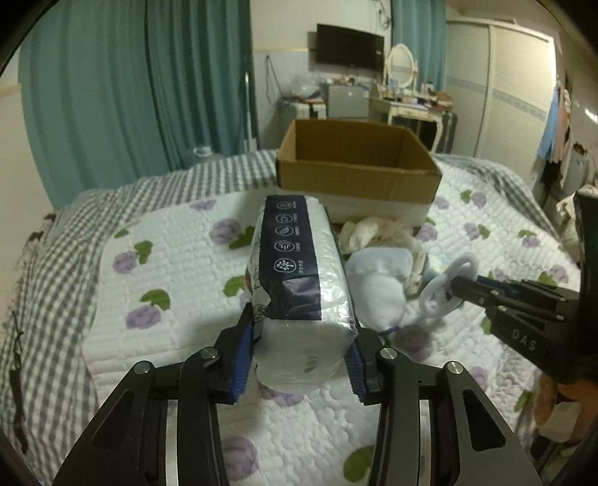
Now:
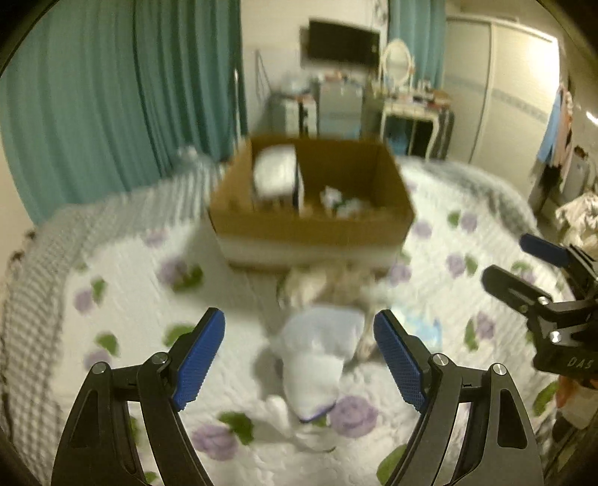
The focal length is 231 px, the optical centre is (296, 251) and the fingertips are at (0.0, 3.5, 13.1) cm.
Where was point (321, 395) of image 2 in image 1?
[393, 308]
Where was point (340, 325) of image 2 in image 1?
[397, 256]
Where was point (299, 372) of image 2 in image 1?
[370, 291]
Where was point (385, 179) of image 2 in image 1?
[411, 156]
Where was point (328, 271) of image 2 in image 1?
[378, 220]
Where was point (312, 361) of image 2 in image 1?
[380, 281]
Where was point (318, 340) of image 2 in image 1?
[383, 265]
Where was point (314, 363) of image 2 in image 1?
[383, 283]
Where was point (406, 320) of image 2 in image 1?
[442, 264]
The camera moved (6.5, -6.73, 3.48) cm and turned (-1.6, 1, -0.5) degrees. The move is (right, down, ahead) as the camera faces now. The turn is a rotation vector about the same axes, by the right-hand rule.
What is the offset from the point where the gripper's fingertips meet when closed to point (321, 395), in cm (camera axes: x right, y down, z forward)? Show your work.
In image 1: (393, 308)
Lens distortion: too large to triangulate
Depth ≈ 15.8 cm
Right of the camera ≈ 2.0 cm
Down from the camera ≈ 11.5 cm
From the fingertips = (right, down, depth) - fingertips = (2.0, 11.5, 15.8) - (0.0, 3.5, 13.1) = (2.0, 8.0, 2.7) cm
Between the fingers? no
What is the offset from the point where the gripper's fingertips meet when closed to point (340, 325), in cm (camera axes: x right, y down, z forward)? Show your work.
In image 1: (397, 256)
Lens distortion: small
Corrected for the turn = (397, 256) rotated by (1.6, -1, 0.5) degrees = (392, 250)
Disparity in y = 250 - 325 = -75 px
Pixels from centre = 250 - 251 = -1 px
Depth = (focal length * move down - pixels from centre * move ahead) / disparity = (231 * (-6.73) - (-1) * 3.48) / (-75) = (-1554.63 - (-3.48)) / (-75) = -1551.15 / (-75) = 20.7 cm
Right of the camera ≈ 4.2 cm
Down from the camera ≈ 7.0 cm
From the fingertips = (right, down, depth) - fingertips = (4.2, 7.0, 20.7) - (0.0, 3.5, 13.1) = (4.2, 3.5, 7.6) cm
Between the fingers? no
